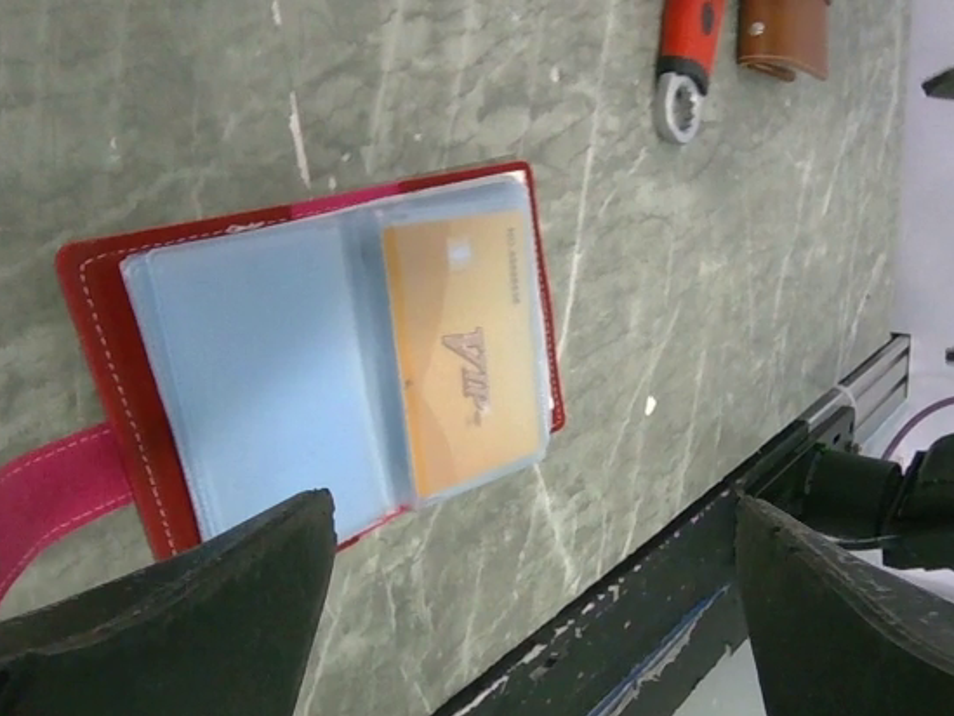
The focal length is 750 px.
Operator: Splitting the picture with one vertical line so the brown wallet and the tan-orange credit card @ [459, 278] land on different sides, which side gets the tan-orange credit card @ [459, 278]: right or left?
Robot: Left.
Operator: If the tan-orange credit card @ [459, 278] is towed to the right on screen, is it being pulled toward the brown wallet?
Robot: Yes.
Operator: Rebuilding this photo as paper cutout layers, should the brown wallet be placed in front of the tan-orange credit card @ [459, 278]?
Robot: No.
